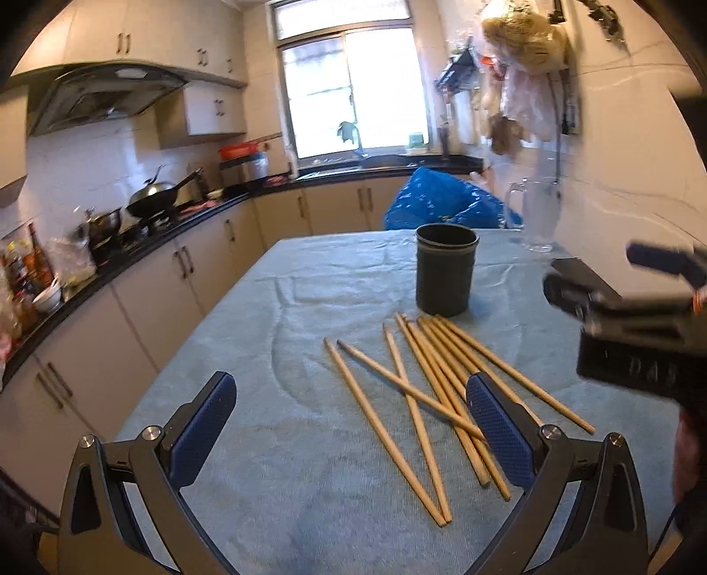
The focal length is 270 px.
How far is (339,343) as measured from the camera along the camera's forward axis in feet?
1.021

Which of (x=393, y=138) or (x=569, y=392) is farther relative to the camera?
(x=393, y=138)

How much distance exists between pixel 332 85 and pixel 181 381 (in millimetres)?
2272

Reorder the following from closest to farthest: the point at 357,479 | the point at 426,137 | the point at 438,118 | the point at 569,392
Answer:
the point at 357,479, the point at 569,392, the point at 438,118, the point at 426,137

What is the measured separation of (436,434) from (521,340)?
0.163 metres

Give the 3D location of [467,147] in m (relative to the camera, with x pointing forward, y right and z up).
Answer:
(1.486, 0.764, 0.973)

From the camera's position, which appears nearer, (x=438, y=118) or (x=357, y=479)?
(x=357, y=479)

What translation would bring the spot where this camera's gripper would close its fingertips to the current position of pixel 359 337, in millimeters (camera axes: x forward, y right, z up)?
(192, 9, -16)

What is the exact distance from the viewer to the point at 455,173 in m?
1.346

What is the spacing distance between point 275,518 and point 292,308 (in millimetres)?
293

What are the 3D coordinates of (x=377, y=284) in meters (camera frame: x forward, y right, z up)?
(0.429, 0.040, 0.017)

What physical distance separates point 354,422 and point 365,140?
6.928 feet

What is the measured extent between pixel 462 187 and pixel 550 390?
0.797 metres

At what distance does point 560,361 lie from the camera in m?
0.231

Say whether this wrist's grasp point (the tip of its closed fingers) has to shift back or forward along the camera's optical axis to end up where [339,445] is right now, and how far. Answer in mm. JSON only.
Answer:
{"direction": "forward", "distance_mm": 70}

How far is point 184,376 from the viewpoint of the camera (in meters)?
0.281

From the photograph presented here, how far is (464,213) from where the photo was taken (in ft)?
2.198

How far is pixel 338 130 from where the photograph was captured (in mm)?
1612

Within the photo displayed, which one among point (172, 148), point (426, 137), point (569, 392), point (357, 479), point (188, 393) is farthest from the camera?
point (426, 137)

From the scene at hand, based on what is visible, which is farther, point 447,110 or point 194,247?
point 447,110

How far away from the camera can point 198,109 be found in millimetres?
1221

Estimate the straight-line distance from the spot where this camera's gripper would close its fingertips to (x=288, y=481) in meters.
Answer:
0.128

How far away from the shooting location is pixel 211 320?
388 mm

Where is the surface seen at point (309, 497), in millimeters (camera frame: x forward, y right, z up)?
(159, -31, -150)

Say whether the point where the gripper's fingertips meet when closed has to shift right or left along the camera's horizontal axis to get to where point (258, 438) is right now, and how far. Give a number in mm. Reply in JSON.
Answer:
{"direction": "left", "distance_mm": 83}

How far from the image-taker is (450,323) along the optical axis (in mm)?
313

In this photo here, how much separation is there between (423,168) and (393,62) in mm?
1520
